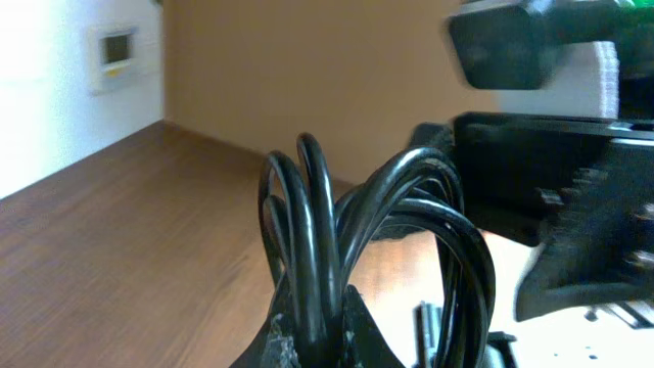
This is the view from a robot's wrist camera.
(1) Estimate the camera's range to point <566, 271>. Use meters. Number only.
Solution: 0.123
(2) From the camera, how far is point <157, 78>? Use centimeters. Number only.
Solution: 86.0
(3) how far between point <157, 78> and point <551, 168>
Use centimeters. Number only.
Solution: 93.1
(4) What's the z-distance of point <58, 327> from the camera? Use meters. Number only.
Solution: 0.417
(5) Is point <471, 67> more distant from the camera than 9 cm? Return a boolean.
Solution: true
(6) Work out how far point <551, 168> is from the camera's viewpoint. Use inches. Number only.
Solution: 6.3
